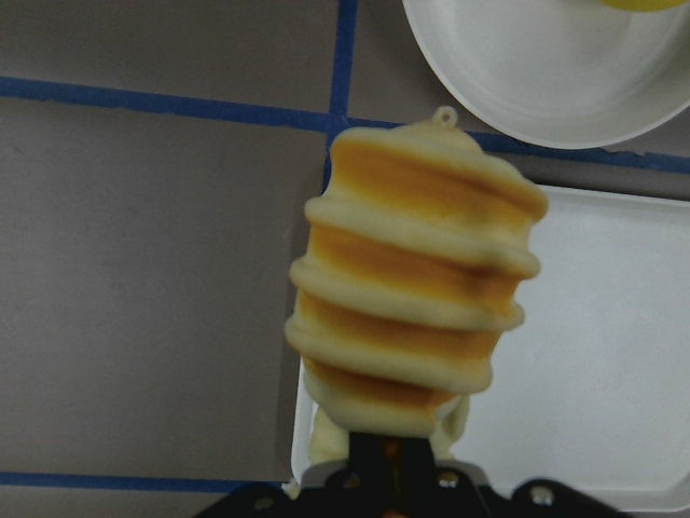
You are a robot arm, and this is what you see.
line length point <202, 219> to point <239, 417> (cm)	13.0
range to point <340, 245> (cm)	12.0
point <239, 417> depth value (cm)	32.4
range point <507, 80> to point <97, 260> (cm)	25.5
